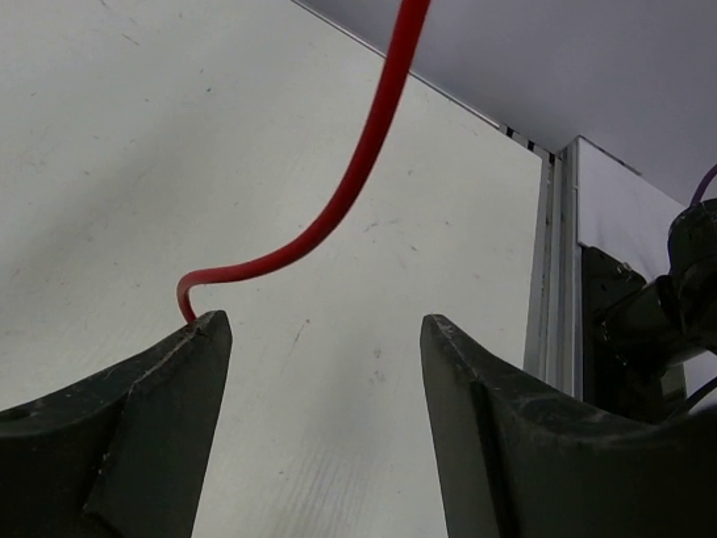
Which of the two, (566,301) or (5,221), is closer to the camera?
(5,221)

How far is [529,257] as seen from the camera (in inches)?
17.74

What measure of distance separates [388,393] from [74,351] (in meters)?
0.172

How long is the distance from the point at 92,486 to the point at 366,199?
33.9 cm

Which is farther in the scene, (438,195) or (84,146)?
(438,195)

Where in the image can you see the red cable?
(365, 163)

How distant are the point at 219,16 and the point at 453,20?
10.02 inches

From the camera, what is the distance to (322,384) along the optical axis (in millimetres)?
294

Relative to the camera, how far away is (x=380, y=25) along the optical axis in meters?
0.574

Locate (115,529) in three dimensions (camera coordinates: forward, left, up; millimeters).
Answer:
(78, 38, -40)

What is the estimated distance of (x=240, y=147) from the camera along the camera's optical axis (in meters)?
0.368

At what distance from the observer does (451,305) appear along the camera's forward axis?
37.5 centimetres

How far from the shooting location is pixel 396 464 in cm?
28.7

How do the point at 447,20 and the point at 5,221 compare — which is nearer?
the point at 5,221

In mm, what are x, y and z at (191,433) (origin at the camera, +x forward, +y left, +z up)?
(116, 38, -38)

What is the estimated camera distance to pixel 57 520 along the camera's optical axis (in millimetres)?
64

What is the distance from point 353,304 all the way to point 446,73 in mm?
376

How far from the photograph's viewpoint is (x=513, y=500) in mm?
70
